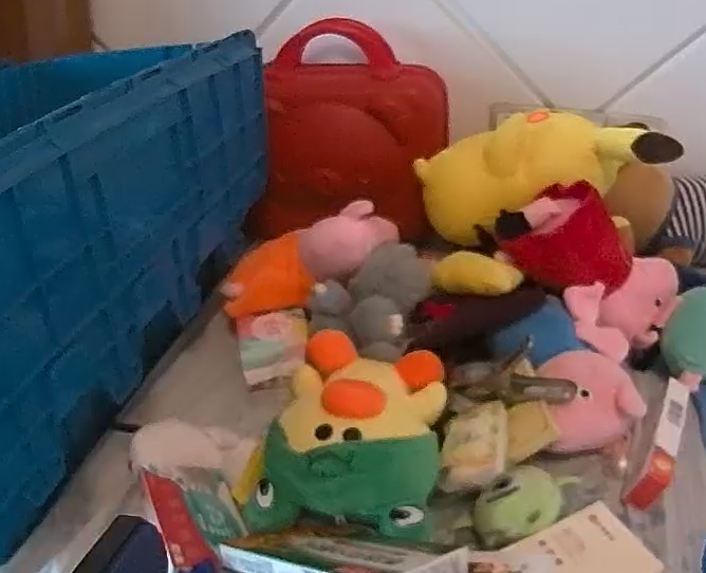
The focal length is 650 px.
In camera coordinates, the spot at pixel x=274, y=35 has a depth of 91.2 cm.
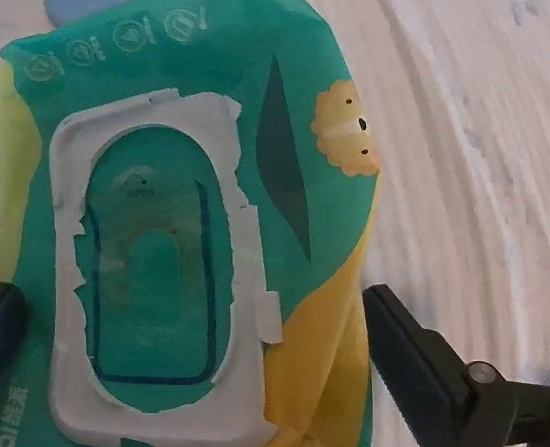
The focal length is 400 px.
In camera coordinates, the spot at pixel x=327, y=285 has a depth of 8.5 cm.
